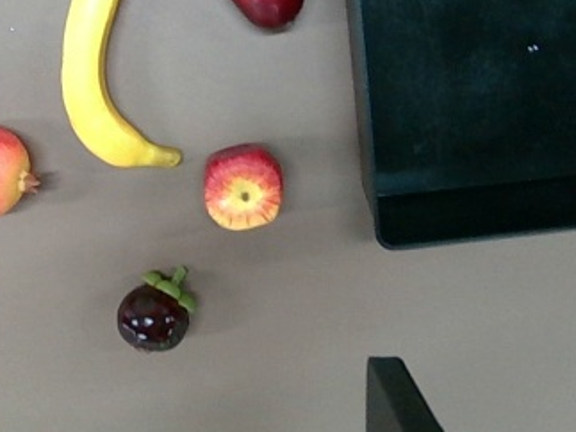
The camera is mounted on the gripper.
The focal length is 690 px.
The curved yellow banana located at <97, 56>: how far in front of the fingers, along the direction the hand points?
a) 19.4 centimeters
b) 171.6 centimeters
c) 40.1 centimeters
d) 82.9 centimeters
c) 40.1 centimeters
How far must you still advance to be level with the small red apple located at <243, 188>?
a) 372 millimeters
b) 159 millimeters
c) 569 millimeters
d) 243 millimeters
a) 372 millimeters
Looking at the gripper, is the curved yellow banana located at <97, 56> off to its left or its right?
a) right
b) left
b) left
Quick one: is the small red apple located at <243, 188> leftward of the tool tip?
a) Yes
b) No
b) No
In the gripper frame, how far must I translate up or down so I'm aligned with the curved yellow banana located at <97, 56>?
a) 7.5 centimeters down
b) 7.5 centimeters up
b) 7.5 centimeters up
